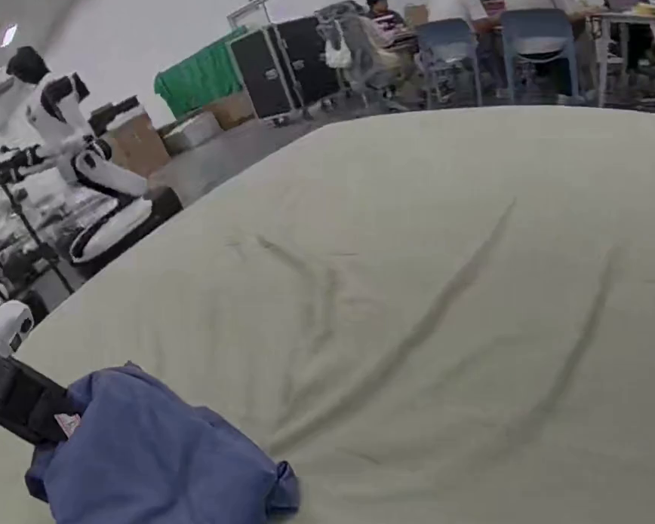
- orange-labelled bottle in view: No.
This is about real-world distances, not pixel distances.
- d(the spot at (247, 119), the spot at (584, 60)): 6.09 meters.
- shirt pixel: (155, 488)
